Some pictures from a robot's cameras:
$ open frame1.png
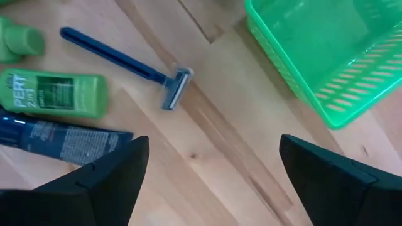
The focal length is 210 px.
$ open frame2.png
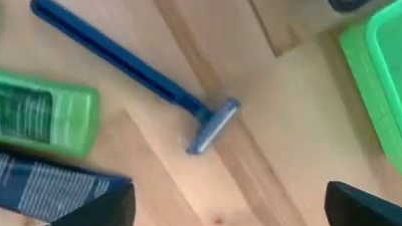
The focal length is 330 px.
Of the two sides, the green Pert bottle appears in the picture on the left.
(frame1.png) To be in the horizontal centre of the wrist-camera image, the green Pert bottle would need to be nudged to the right.
